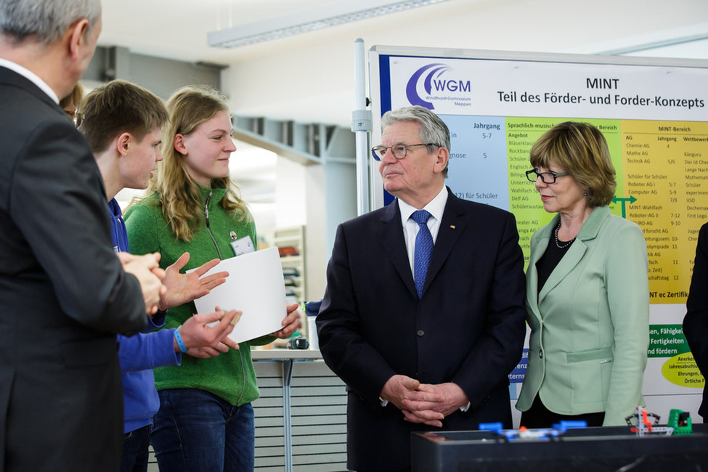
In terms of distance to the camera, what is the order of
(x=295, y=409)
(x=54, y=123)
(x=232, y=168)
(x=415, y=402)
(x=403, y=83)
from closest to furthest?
(x=54, y=123)
(x=415, y=402)
(x=403, y=83)
(x=295, y=409)
(x=232, y=168)

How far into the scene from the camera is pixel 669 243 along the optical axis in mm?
3057

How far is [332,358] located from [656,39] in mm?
5099

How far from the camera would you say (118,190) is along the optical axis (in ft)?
6.49

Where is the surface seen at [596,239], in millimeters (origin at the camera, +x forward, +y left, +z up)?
(2383, -787, -13)

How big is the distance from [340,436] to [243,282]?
1.92 m

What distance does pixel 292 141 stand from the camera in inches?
368

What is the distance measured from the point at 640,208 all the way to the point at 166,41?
19.7ft

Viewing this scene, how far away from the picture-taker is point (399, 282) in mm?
2398

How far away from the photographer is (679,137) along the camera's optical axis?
316 centimetres

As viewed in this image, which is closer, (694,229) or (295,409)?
(694,229)

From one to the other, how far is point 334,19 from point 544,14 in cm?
191

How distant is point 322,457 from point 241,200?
5.94 feet

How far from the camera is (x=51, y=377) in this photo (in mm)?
1268

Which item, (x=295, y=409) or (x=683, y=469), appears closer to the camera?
(x=683, y=469)

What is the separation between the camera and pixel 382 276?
2.42m

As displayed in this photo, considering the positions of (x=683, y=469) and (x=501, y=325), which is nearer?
(x=683, y=469)

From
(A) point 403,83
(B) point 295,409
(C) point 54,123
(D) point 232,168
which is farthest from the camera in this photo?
(D) point 232,168

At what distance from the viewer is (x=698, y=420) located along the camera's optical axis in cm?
298

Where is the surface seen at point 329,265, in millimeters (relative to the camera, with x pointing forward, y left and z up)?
(2514, 85, -101)

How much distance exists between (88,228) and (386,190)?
1.57 meters

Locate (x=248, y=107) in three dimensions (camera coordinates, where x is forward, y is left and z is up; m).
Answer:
(8.67, 1.24, 1.51)

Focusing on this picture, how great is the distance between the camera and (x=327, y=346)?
92.4 inches
